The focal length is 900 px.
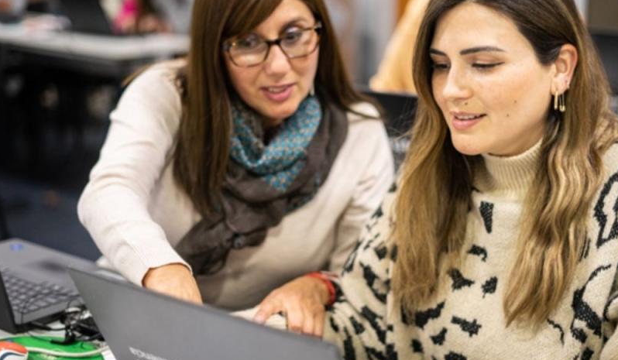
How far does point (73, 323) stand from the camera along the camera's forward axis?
1478mm

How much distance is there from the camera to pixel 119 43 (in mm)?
4832

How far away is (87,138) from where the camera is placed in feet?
19.5

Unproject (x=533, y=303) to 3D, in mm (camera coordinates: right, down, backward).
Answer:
(321, 176, -1278)

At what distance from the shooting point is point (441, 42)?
51.3 inches

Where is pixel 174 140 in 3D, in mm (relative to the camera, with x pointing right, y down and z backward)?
(-259, -76, -1743)

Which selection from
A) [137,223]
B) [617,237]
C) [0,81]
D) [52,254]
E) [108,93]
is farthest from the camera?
[108,93]

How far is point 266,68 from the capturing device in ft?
5.47

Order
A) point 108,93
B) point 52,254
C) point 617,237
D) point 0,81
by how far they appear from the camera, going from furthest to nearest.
point 108,93 → point 0,81 → point 52,254 → point 617,237

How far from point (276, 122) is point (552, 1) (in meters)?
0.71

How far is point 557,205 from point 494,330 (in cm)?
21

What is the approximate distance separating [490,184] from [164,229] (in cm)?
67

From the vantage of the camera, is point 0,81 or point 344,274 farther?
point 0,81

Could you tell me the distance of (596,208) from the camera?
4.14 ft

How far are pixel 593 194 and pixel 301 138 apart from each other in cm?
67

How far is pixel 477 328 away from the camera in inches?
53.4

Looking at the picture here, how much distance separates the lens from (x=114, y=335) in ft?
3.57

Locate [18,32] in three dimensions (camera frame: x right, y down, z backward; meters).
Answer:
(-1.74, -0.89, -5.43)

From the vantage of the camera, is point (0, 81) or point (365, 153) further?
point (0, 81)

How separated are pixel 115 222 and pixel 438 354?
58 cm

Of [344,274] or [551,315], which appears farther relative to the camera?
[344,274]

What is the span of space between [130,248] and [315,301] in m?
0.34

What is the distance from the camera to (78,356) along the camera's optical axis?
1.39 m
